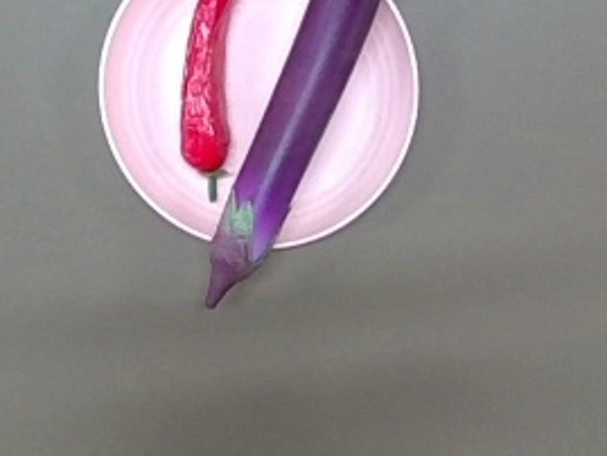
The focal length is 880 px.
> Let me know the depth of the spot at pixel (436, 384). Give it in metres.
0.598
> Tell me the distance from the camera to the spot at pixel (465, 104). Give it in metres.
0.572
> how far away is the spot at pixel (188, 222) from the camera in this shot
Give it in metres.
0.560
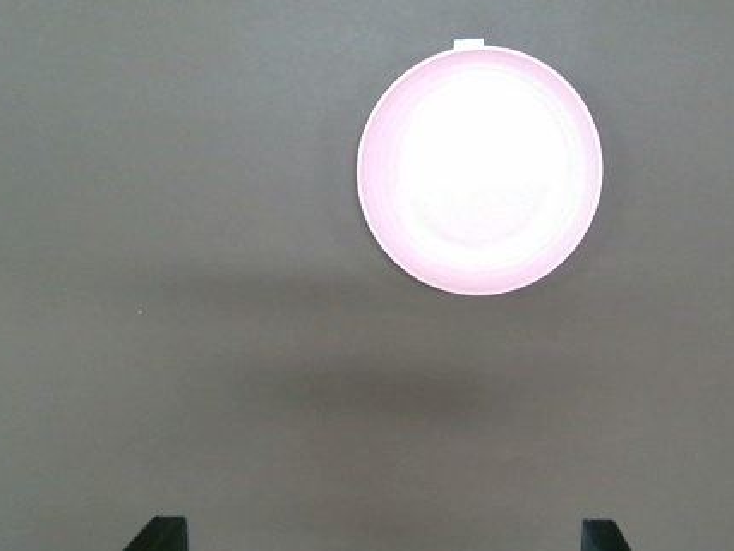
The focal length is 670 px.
> Let me know the depth of the spot at pixel (721, 538). Give it in metres.
0.602
> Tell me the distance from the camera to the spot at pixel (172, 174). Give it in metres.
0.563
> how far away is the spot at pixel (348, 390) from the camera in this shot
Give it in metres.
0.591
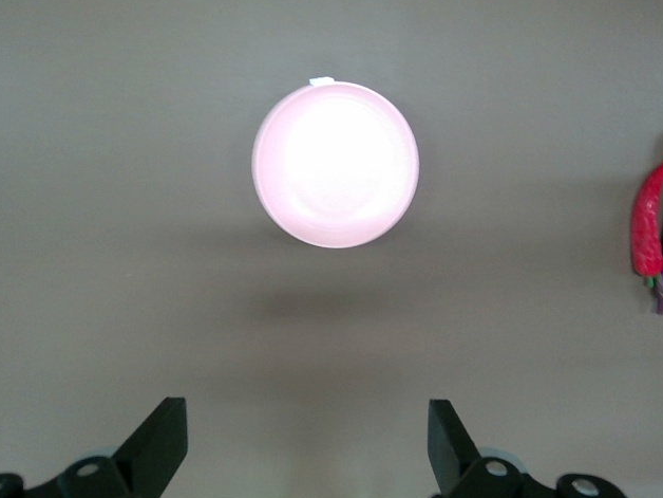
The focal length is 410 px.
> Let me know the depth of the spot at pixel (544, 401). Give it in metres.
0.610
> Tell me the distance from the camera to the spot at pixel (220, 135). Give it in metres.
0.506
> how far away is the spot at pixel (595, 459) from the camera in this shot
Give it in metres.
0.638
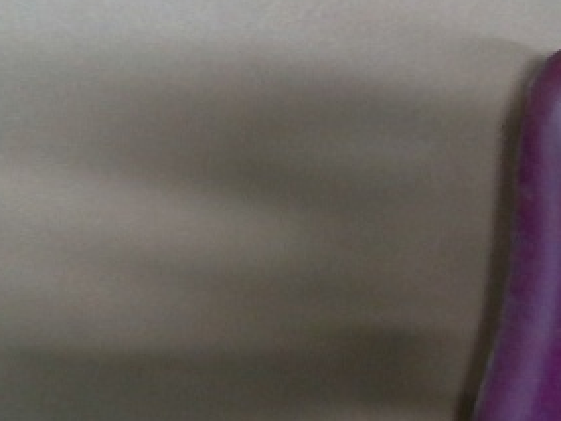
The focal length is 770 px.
> Let me know the depth of the spot at pixel (12, 261). Give it in metres.
0.233
> Tell me the distance from the camera to the spot at pixel (386, 392). Give it in metres.
0.261
> how far away is the spot at pixel (378, 412) from the camera in this shot
Give it in metres.
0.263
